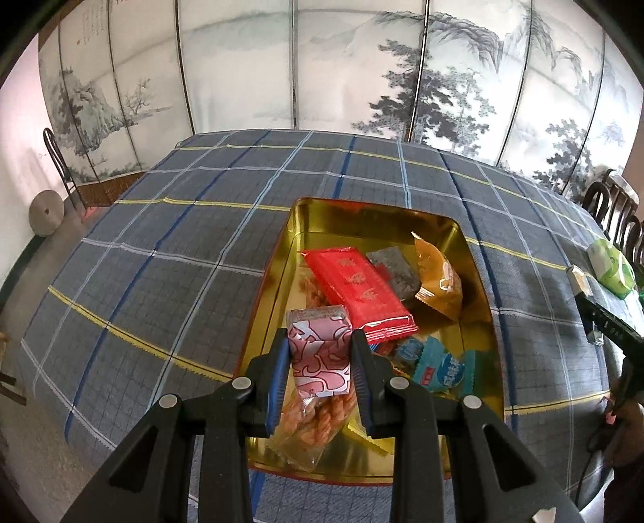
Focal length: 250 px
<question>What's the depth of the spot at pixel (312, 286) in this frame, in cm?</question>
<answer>20.7 centimeters or so.</answer>
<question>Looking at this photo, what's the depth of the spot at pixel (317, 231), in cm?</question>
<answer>It's roughly 27.2 centimeters from the lens.</answer>
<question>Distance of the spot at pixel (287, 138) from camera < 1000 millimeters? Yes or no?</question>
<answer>yes</answer>
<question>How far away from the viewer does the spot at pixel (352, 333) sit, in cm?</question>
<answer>About 11.3 centimeters from the camera.</answer>
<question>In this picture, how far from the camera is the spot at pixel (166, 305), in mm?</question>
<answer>Close to 217 millimeters.</answer>
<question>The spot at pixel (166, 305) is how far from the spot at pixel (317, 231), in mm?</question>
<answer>About 181 millimeters, straight-line.</answer>
